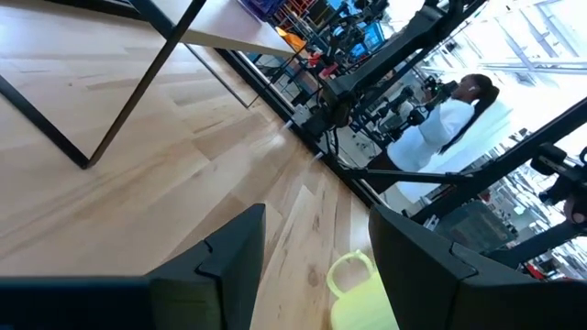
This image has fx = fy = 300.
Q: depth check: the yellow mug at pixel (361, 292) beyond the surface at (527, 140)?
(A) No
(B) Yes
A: A
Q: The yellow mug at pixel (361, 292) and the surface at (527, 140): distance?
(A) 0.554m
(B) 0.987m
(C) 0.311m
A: A
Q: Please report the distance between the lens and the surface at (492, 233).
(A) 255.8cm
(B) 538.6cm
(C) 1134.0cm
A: A
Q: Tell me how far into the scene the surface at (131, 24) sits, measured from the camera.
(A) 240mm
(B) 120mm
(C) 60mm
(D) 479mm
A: D
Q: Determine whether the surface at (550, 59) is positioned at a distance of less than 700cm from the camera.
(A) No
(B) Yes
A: B
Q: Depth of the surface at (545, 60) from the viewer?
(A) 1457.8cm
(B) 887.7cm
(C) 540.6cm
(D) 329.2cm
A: D
